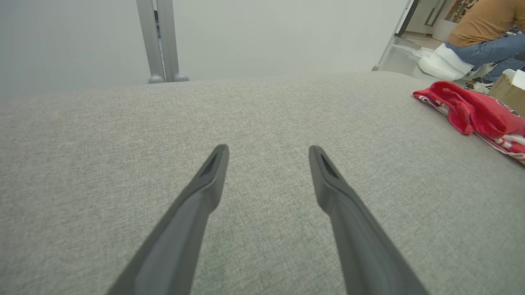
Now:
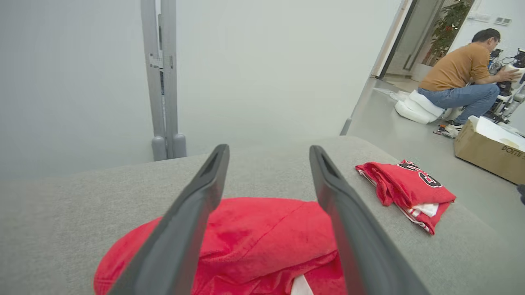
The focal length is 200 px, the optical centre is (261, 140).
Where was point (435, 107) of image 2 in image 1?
[463, 63]
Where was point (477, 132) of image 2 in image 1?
[514, 85]
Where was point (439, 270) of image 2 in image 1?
out of view
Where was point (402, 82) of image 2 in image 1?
[423, 40]
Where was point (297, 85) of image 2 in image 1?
[320, 16]
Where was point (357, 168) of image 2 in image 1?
[415, 94]
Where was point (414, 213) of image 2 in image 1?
[506, 143]
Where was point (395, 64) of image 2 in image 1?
[416, 20]
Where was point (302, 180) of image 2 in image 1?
[351, 102]
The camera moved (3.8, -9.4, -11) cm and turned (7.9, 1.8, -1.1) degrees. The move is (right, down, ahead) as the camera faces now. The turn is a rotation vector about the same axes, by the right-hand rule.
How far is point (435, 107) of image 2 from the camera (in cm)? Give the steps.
Match in image 1: (463, 63)
Lens distortion: too large to triangulate
Depth ≈ 203.8 cm
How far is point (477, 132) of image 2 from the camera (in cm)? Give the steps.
Match in image 1: (514, 85)
Lens distortion: too large to triangulate
Depth ≈ 152.7 cm
